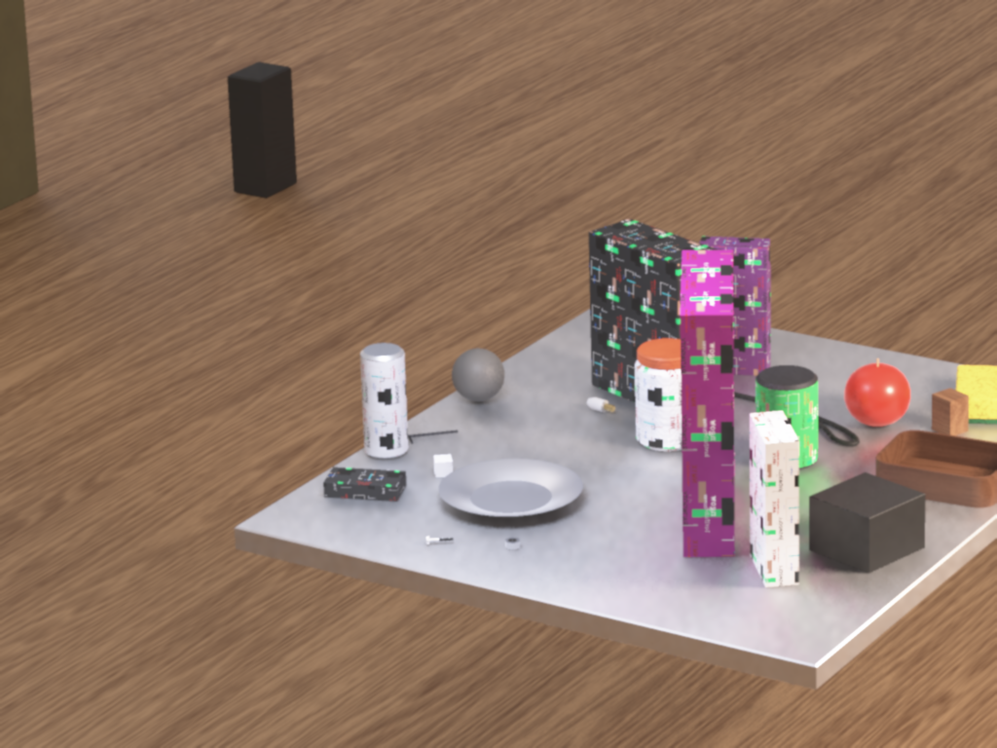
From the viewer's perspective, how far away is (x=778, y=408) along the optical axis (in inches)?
179.48

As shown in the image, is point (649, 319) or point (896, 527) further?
point (649, 319)

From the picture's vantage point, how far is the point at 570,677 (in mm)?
5730

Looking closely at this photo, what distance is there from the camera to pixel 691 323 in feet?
13.989

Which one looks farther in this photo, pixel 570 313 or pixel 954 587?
pixel 570 313

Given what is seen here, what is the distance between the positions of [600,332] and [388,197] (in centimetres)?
299.6

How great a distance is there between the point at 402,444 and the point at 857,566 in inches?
24.83

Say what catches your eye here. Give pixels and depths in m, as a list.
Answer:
- jar (658, 394): 4.626 m

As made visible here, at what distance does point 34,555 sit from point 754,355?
1736 mm

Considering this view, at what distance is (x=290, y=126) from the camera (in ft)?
25.641

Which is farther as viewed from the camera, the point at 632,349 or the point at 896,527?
the point at 632,349

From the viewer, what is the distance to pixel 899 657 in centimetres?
575.8

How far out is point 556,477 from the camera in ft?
14.974

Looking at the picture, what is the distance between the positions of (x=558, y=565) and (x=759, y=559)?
0.757ft

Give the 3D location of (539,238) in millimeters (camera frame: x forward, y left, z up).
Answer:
(7527, -81, 266)

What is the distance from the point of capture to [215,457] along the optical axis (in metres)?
6.551

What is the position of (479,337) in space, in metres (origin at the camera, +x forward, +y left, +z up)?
(7.038, 0.035, 0.067)

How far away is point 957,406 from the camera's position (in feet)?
15.303
